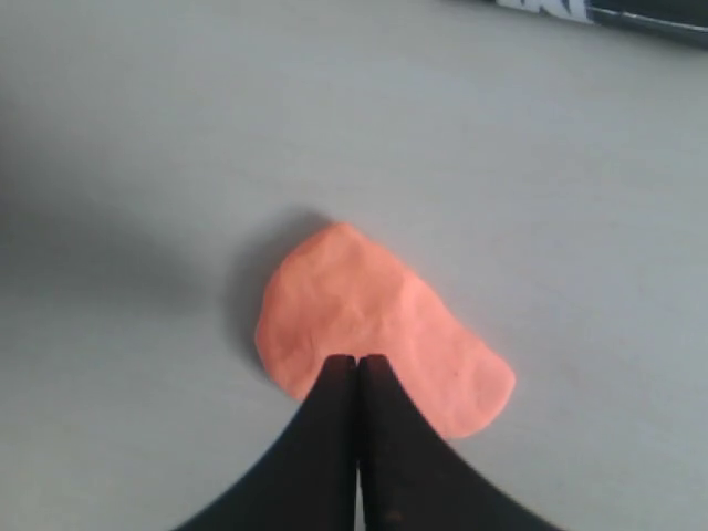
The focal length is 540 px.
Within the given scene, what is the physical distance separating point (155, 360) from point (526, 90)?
13.0cm

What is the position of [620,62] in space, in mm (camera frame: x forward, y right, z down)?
(144, 70, -48)

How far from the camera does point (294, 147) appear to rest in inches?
6.04

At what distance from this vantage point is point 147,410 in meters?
0.164

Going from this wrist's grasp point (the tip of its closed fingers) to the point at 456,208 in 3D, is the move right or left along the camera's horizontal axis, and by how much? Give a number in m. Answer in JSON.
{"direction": "right", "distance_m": 0.027}

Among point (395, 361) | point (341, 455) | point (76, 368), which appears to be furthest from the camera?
point (76, 368)

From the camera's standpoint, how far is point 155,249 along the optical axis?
0.524ft

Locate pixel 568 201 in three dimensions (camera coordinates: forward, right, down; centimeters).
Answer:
(14.8, 5.8, -1.1)

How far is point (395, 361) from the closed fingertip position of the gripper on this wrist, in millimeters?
26

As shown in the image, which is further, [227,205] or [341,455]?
[227,205]

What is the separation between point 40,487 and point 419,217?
143 mm

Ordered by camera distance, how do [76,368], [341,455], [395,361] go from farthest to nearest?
1. [76,368]
2. [395,361]
3. [341,455]

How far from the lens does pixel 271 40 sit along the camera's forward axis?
15.1cm

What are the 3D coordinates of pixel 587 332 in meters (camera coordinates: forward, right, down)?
(0.150, 0.065, 0.024)

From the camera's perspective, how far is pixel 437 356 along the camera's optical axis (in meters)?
0.145

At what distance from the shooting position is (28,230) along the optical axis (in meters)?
0.162

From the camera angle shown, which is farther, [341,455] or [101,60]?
[101,60]

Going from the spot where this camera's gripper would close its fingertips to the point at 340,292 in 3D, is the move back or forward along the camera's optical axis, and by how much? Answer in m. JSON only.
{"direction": "forward", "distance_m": 0.025}

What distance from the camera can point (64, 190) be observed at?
16.0cm

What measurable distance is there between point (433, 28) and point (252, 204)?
0.226 ft

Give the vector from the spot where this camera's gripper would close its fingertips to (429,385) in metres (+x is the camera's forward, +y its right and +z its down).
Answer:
(0.026, 0.019, 0.004)

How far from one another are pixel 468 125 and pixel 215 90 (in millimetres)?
71

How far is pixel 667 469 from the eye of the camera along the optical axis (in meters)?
0.152

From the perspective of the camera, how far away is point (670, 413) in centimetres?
15.0

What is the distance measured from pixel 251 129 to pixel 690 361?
0.136m

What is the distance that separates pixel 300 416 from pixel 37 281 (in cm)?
11.4
